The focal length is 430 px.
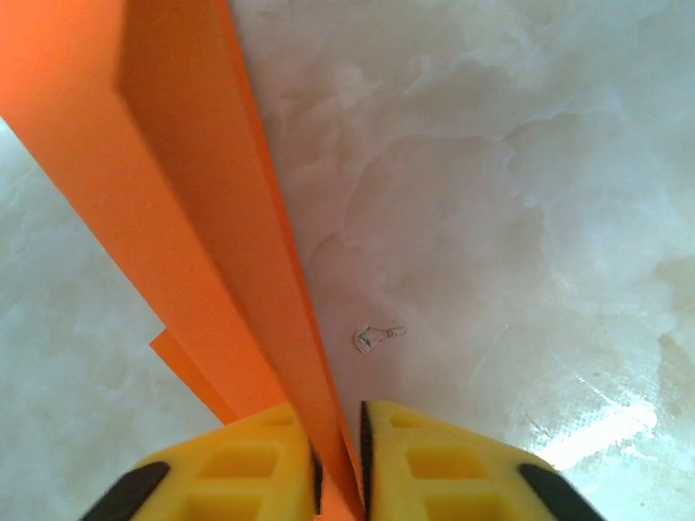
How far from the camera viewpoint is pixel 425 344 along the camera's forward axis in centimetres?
11.6

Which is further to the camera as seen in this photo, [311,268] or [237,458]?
[311,268]

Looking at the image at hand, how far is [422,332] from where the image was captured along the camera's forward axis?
11.6 cm

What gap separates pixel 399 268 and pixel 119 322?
89 mm

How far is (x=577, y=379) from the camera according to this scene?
0.109m

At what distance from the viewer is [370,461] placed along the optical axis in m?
0.072

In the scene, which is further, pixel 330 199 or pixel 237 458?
pixel 330 199

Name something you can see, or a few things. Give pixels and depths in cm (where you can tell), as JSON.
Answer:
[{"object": "paper", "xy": [186, 163]}, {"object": "small pale scuff", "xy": [378, 337], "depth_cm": 11.9}]

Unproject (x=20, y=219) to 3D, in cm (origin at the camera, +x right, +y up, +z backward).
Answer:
(-10.7, 1.5, -14.1)

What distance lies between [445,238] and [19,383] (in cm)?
14.5

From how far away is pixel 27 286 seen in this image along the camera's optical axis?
0.140 meters

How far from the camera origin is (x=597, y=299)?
0.356ft

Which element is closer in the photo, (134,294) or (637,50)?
(637,50)

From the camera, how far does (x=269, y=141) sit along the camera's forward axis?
0.125 m

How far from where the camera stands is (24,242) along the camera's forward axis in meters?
0.141

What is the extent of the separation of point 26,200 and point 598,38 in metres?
0.179

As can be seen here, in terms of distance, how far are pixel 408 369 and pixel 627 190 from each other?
0.239 ft

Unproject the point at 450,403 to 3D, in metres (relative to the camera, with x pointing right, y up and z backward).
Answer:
(0.030, -0.037, -0.115)
